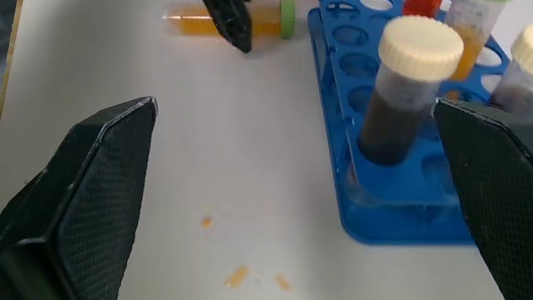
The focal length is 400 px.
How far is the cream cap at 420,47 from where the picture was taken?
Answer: 6.3 inches
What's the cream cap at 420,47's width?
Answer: 1.3 inches
